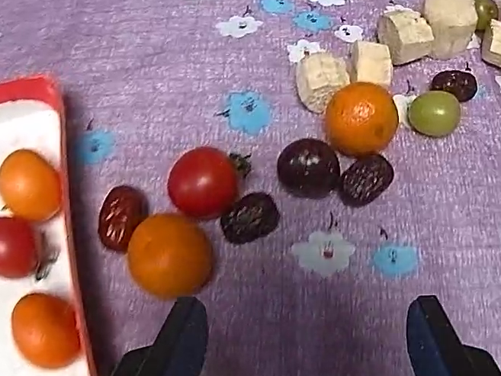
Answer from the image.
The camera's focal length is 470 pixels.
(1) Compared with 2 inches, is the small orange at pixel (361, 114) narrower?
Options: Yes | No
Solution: Yes
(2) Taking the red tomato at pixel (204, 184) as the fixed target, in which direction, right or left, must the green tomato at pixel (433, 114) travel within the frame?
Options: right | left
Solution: left
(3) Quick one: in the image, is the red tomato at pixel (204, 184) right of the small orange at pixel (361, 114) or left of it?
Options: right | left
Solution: left
